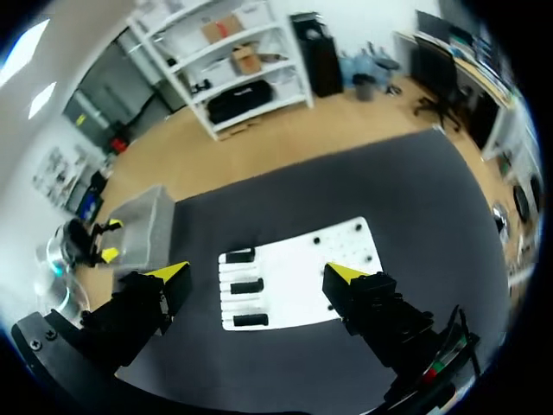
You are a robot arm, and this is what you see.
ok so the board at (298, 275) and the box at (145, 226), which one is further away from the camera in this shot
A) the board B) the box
B
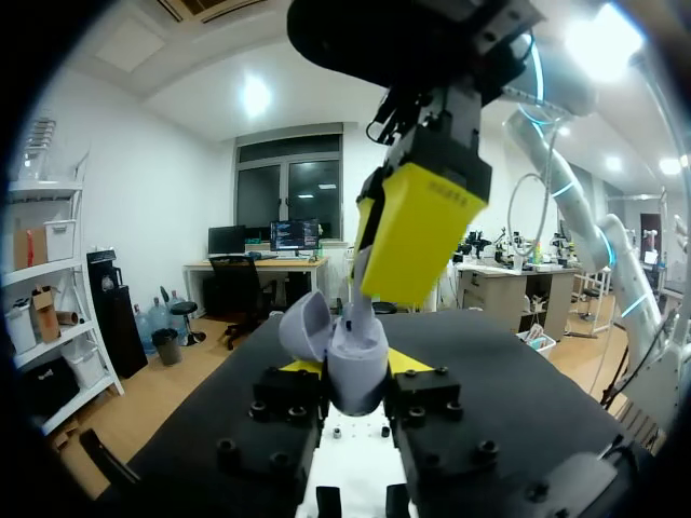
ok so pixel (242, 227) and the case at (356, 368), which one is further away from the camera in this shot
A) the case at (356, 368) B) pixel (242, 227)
B
